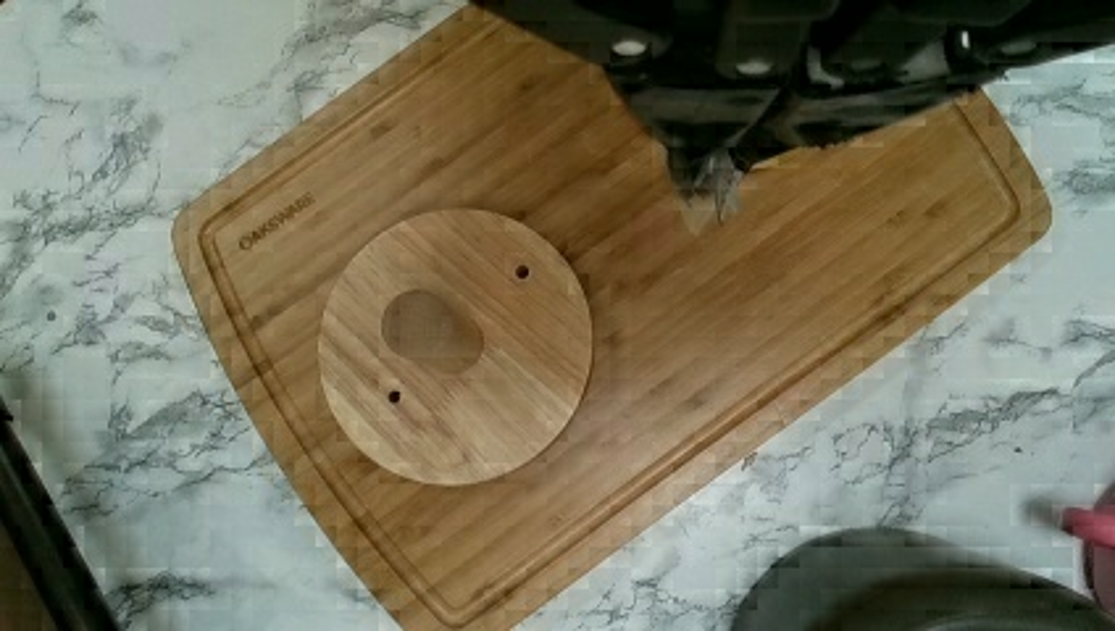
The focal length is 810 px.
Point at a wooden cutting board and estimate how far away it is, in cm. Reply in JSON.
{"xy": [813, 303], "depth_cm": 42.1}
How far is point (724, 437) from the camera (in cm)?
41.9
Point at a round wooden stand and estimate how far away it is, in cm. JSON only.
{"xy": [453, 348], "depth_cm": 36.0}
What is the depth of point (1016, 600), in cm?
28.8
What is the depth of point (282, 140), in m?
0.469
